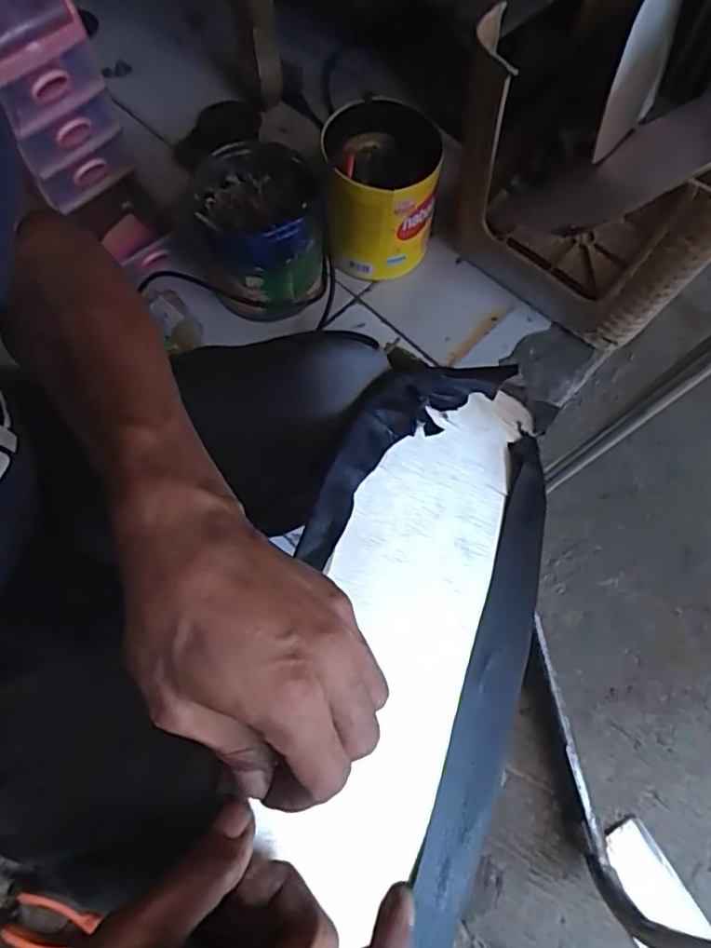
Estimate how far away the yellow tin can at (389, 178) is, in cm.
78.9
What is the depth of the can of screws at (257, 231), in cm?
77.1
